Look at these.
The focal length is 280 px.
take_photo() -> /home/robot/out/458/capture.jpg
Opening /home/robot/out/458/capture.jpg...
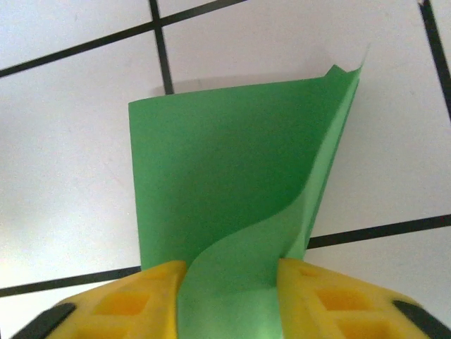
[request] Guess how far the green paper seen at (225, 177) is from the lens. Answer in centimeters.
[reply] ~10.4 centimeters
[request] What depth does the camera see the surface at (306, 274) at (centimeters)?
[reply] ~7.8 centimeters
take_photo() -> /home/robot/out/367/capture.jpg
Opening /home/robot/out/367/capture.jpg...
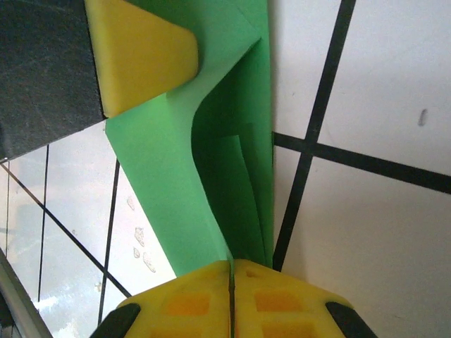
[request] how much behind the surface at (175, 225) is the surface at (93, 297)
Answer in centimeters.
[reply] ~5.6 centimeters
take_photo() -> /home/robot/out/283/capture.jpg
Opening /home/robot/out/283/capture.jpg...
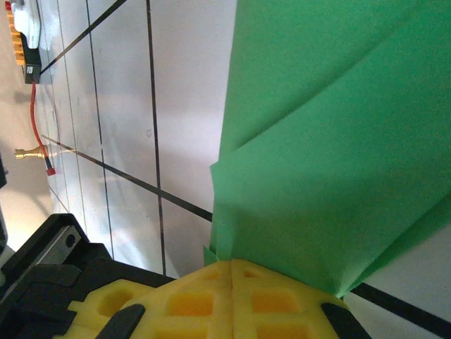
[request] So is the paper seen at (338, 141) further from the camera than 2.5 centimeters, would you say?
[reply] Yes
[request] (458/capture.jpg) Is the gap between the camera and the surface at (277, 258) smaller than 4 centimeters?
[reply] No
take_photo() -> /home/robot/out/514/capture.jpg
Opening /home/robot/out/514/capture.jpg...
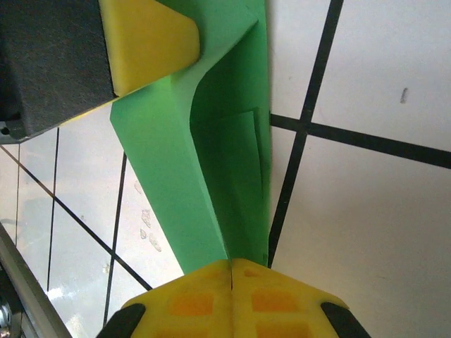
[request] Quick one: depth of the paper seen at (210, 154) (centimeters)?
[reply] ~10.6 centimeters
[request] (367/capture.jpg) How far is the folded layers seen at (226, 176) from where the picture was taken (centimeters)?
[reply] ~9.3 centimeters
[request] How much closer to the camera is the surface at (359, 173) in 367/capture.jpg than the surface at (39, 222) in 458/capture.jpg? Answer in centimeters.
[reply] 5.0 centimeters
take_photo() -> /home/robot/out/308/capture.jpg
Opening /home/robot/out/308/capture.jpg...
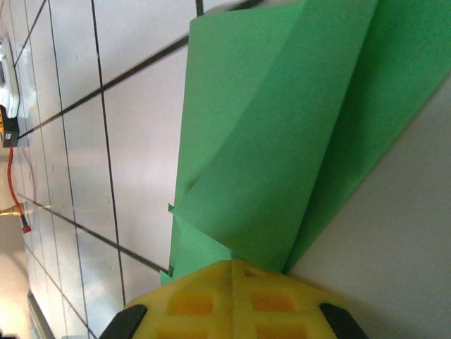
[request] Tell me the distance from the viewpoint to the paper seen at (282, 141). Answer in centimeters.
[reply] ~7.5 centimeters
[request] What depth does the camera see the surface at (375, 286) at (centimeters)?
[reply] ~6.4 centimeters
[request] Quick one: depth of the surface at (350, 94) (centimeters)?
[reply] ~6.4 centimeters
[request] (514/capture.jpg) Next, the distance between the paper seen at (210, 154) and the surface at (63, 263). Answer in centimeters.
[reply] ~19.2 centimeters
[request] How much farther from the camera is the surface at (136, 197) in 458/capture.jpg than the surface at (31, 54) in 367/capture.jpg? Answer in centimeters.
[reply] 3.8 centimeters
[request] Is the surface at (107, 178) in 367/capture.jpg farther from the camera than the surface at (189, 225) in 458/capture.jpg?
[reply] Yes
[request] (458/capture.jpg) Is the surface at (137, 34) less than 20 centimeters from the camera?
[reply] Yes
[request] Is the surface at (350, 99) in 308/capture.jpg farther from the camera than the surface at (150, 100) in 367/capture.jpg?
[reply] No
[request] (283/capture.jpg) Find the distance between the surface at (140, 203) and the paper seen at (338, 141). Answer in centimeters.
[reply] ~13.8 centimeters
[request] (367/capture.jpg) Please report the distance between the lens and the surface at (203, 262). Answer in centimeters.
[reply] ~10.9 centimeters
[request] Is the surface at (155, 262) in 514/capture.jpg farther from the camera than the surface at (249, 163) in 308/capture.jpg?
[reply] Yes
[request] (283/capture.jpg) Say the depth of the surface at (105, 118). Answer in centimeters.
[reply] ~20.2 centimeters
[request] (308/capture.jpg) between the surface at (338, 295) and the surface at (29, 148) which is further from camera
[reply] The surface at (29, 148)
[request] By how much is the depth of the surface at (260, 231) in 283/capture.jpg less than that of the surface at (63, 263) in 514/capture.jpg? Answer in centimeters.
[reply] 14.5 centimeters
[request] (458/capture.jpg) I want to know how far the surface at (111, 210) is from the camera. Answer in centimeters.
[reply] ~11.7 centimeters
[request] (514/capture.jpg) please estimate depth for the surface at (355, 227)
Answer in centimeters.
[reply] ~8.0 centimeters
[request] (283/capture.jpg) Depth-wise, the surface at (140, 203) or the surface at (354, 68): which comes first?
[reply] The surface at (354, 68)
